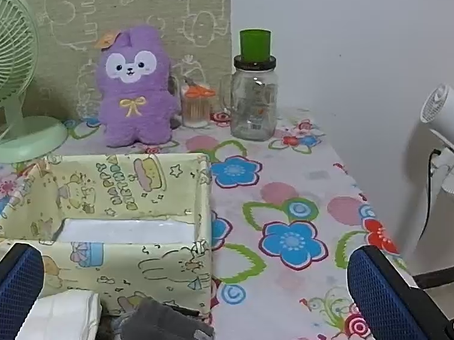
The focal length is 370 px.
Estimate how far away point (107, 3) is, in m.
0.661
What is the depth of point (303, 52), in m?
0.707
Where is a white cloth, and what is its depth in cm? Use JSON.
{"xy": [58, 331], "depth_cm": 23.6}
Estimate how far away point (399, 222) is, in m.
0.909
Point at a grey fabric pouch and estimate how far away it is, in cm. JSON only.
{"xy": [158, 336], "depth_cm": 26.2}
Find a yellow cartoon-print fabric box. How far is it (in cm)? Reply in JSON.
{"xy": [58, 187], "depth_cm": 42.2}
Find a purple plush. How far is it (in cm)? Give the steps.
Position in the image: (138, 107)
Edge pixels: (98, 87), (168, 84)
Apparent size = sqrt((168 - 98)^2 + (87 - 84)^2) = 70 px
True size: about 12.4 cm
Distance from the camera = focal length * true size / apparent size = 370 * 12.4 / 70 = 65.5 cm
